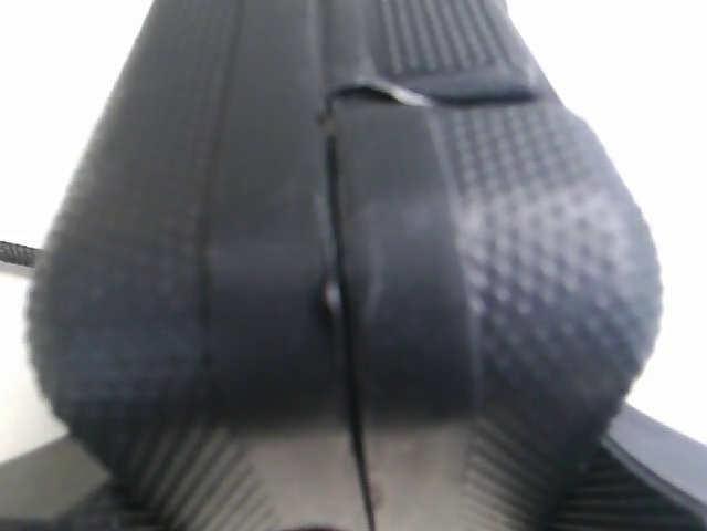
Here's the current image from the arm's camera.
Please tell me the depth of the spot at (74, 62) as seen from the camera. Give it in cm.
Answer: The camera is 29.7 centimetres from the spot at (74, 62).
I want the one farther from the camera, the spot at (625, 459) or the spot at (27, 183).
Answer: The farther one is the spot at (27, 183).
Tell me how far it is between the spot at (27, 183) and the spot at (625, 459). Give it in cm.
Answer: ~24.6 centimetres
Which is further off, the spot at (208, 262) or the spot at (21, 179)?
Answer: The more distant is the spot at (21, 179).
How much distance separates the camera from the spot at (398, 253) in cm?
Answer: The depth is 5.0 centimetres.
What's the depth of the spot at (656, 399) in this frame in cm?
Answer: 35.2 centimetres, roughly.
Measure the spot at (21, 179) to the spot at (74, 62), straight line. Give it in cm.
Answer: About 9.5 centimetres, straight-line.
